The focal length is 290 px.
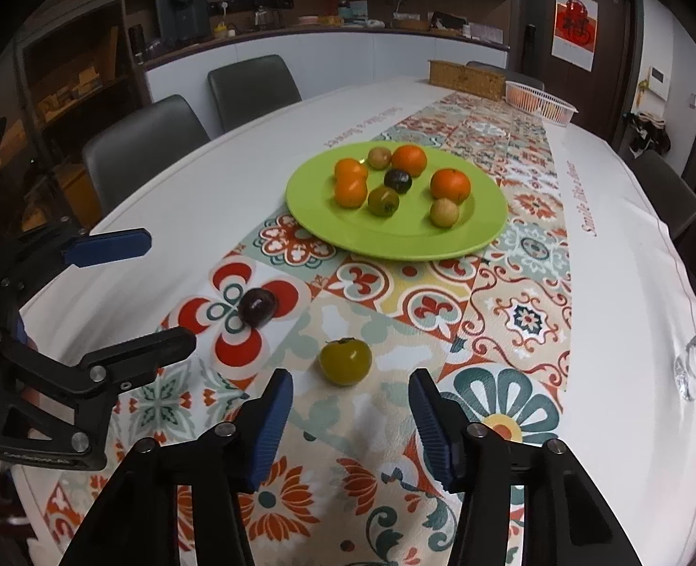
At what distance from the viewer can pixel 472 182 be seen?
276mm

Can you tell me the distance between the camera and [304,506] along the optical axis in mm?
113

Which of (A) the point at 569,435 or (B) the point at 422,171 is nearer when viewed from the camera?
(A) the point at 569,435

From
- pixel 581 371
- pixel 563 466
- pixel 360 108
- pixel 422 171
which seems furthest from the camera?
pixel 360 108

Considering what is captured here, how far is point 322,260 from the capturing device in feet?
0.74

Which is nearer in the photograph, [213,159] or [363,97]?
[213,159]

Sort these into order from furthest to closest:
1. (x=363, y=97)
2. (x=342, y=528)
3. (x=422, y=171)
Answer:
(x=363, y=97) → (x=422, y=171) → (x=342, y=528)

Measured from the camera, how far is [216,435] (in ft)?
0.22

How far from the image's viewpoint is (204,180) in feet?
1.14

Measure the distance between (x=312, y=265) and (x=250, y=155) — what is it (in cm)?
27.1

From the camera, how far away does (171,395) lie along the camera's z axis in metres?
0.15

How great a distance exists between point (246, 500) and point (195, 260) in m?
0.20

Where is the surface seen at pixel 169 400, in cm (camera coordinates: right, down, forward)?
(-12.0, 7.7, 15.1)

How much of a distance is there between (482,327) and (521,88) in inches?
41.60

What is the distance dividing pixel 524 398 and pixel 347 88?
0.87 meters

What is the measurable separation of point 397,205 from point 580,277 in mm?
192

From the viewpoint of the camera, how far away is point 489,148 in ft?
1.28

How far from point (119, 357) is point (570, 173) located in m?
0.60

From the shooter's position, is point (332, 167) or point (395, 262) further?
point (332, 167)

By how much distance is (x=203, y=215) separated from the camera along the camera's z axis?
0.940 ft

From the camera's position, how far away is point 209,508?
0.135 feet

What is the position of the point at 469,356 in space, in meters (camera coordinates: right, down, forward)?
(0.078, 0.047, 0.167)

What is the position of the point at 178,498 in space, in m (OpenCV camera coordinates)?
(-0.100, 0.124, 0.109)
